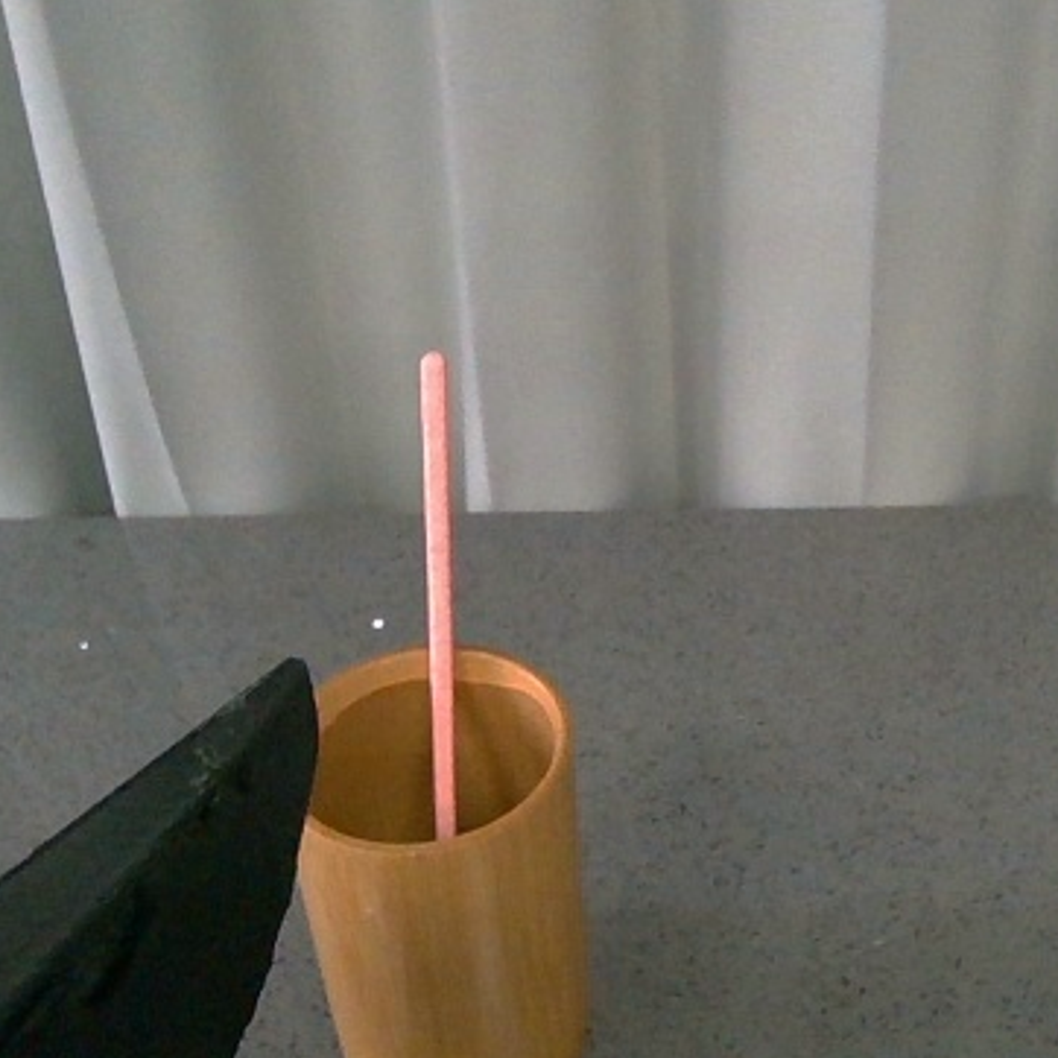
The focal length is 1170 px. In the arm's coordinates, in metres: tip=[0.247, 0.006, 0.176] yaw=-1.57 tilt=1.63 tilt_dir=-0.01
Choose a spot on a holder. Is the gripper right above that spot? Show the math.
Holder: at (445, 925)
Spot straight below the gripper: below the image
Gap right in the image ≈ -0.072 m
Gap up in the image ≈ 0.129 m
Image right, in the arm's axes = (cos(yaw), sin(yaw)) = (cos(-1.57), sin(-1.57)) = (0.001, -1.000)
Image up, in the arm's axes = (-sin(yaw), cos(yaw)) = (1.000, 0.001)
Move = gap right · image right + gap up · image up = -0.072 · (0.001, -1.000) + 0.129 · (1.000, 0.001) = (0.129, 0.072) m
Target = tip + move = (0.247, 0.006) + (0.129, 0.072) = (0.376, 0.078) m
Distance to move = √(0.129² + 0.072²) = 0.148 m
Lined up (within 0.02 m)? 0.148 ≥ 0.02, so no
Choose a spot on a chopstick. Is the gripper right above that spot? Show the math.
Chopstick: at (439, 591)
Spot straight below the gripper: below the image
Gap right in the image ≈ -0.079 m
Gap up in the image ≈ 0.199 m
Image right, in the arm's axes = (cos(yaw), sin(yaw)) = (cos(-1.57), sin(-1.57)) = (0.001, -1.000)
Image up, in the arm's axes = (-sin(yaw), cos(yaw)) = (1.000, 0.001)
Move = gap right · image right + gap up · image up = -0.079 · (0.001, -1.000) + 0.199 · (1.000, 0.001) = (0.199, 0.079) m
Target = tip + move = (0.247, 0.006) + (0.199, 0.079) = (0.446, 0.085) m
Distance to move = √(0.199² + 0.079²) = 0.214 m
Lined up (within 0.02 m)? 0.214 ≥ 0.02, so no
